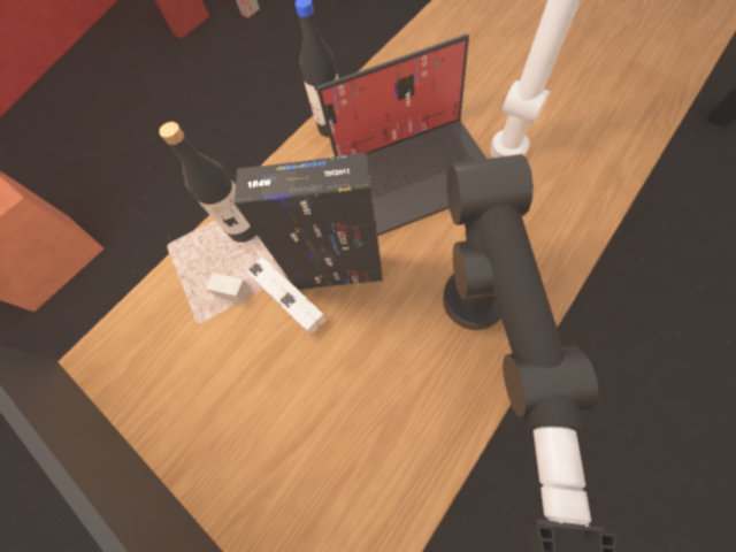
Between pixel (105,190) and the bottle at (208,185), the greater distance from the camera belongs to pixel (105,190).
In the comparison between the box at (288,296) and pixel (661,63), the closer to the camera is the box at (288,296).
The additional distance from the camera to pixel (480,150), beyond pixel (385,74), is 0.126 meters.
